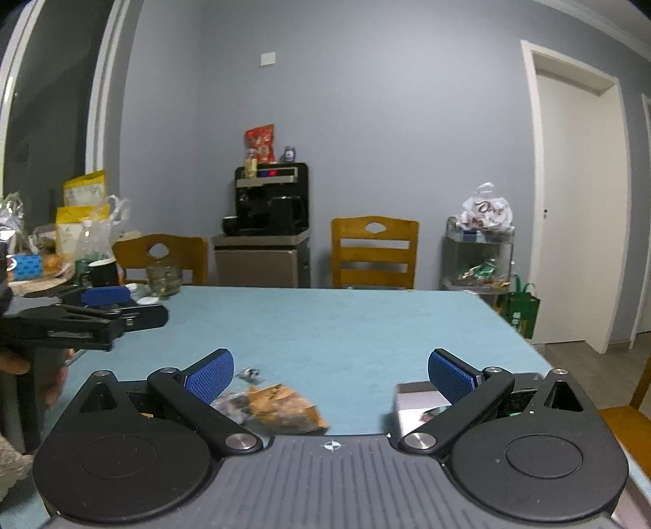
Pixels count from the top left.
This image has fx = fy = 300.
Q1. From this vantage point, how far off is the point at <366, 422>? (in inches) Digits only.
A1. 12.2

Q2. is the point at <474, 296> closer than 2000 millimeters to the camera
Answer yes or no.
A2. Yes

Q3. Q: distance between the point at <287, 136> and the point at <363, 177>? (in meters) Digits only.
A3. 0.480

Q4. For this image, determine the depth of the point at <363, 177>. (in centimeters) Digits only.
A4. 153.4

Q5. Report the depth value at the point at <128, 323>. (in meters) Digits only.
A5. 0.195

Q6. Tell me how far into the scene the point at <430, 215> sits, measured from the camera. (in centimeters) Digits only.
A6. 154.2

